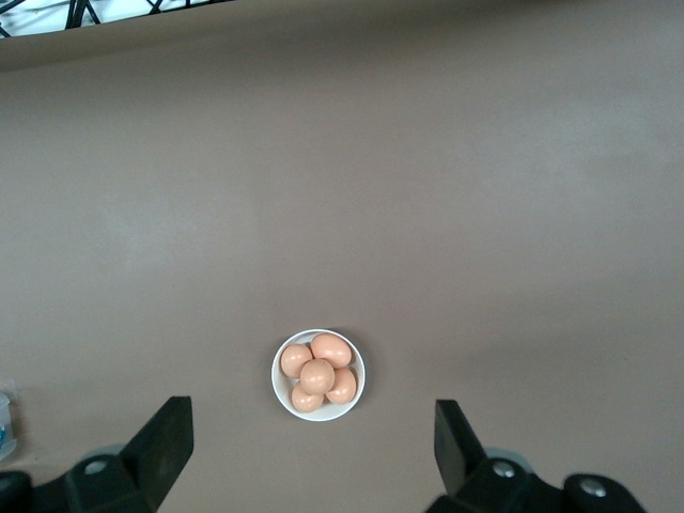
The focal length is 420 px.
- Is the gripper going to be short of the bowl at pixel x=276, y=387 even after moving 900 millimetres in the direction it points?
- no
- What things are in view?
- A white bowl of brown egg-like objects, two black gripper fingers, a partly visible clear item at the left edge, and some dark cables or rods at the top left are in view.
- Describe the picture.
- A white bowl holding several brown egg-like objects sits on a plain greyish-beige surface, with a robot gripper's black fingers at the bottom edge.
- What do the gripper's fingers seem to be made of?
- They seem to be made of black plastic or metal, with metal screws.
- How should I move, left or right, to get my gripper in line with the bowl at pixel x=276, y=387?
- left
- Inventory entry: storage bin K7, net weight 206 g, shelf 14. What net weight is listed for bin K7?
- The listed net weight is 206 g.
